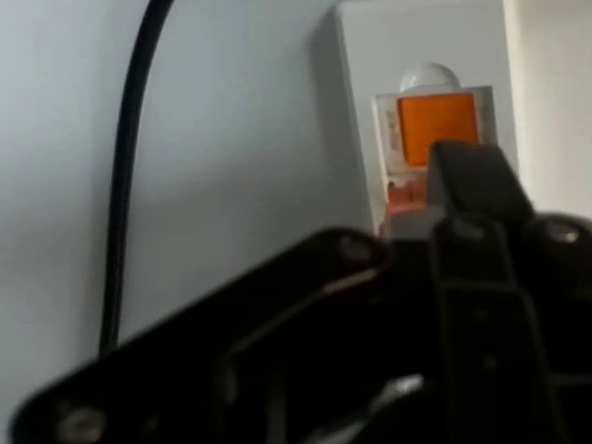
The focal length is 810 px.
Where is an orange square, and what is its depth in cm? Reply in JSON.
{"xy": [439, 114], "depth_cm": 22.6}
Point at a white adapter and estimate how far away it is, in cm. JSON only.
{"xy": [424, 31], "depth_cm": 21.7}
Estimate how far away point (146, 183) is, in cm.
29.5
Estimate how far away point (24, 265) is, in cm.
31.8
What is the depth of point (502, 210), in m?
0.139
